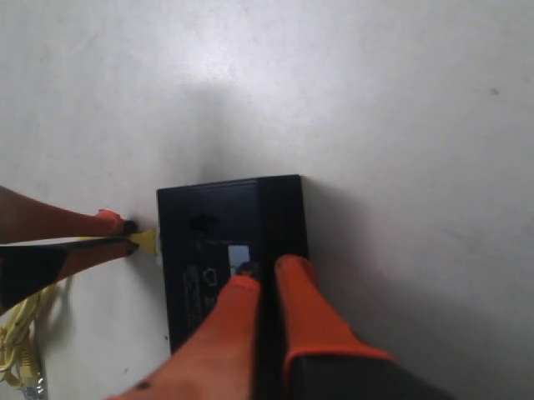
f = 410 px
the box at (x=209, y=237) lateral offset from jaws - Left by 2 centimetres.
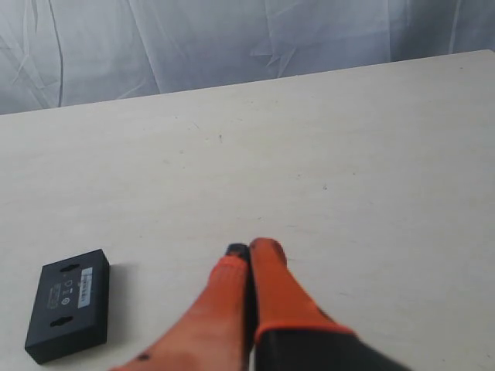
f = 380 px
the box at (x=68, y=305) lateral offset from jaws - Left by 14 centimetres.
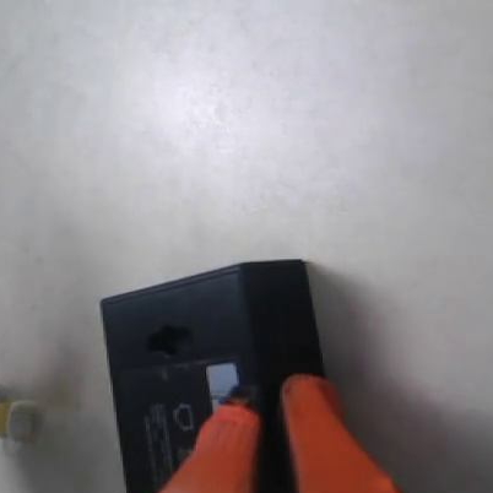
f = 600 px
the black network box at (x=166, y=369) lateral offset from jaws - Left by 2 centimetres.
